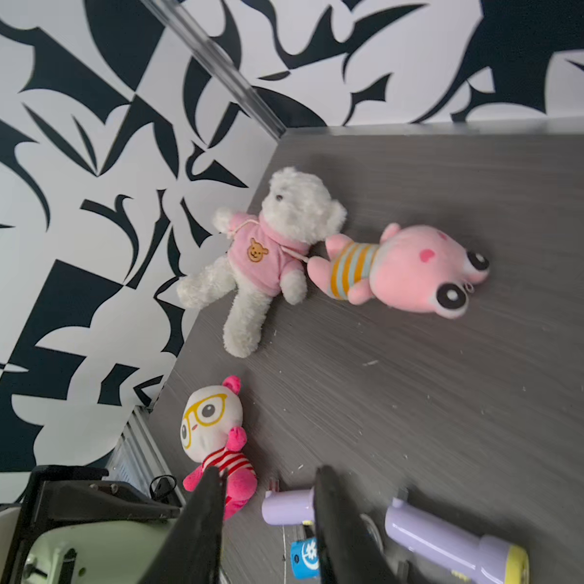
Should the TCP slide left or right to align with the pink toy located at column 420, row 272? right
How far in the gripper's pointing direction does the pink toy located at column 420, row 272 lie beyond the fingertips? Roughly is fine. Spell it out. twenty-seven centimetres
